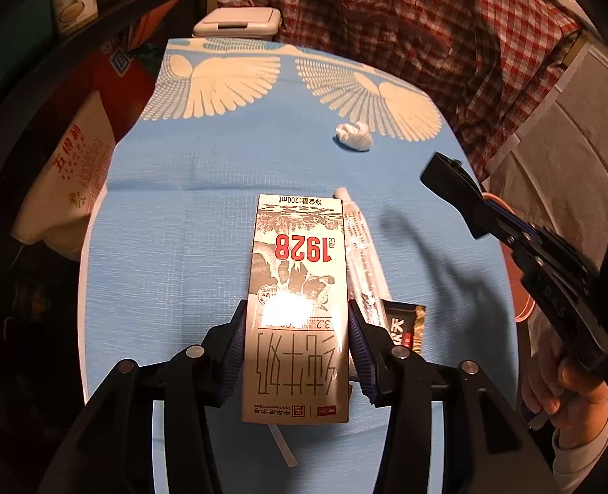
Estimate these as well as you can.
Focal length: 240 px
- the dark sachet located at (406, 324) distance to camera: 0.183 m
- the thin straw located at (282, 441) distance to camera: 0.141 m
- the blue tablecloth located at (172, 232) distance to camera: 0.185 m
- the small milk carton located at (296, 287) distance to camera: 0.113 m
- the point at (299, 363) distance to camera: 0.099 m
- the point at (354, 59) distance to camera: 0.566 m
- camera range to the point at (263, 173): 0.224 m
